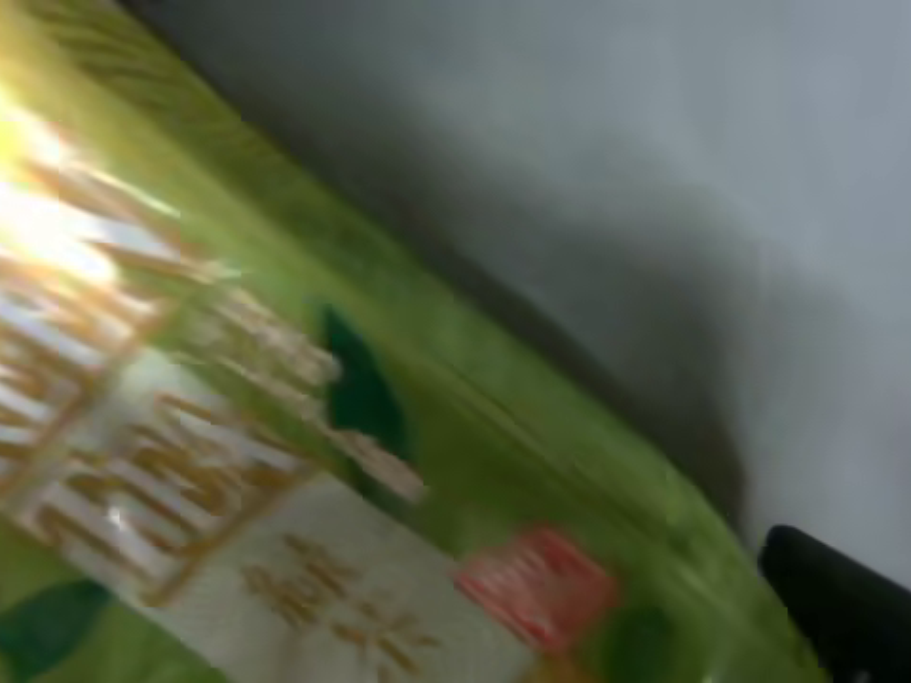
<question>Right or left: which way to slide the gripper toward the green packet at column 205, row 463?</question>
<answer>left</answer>
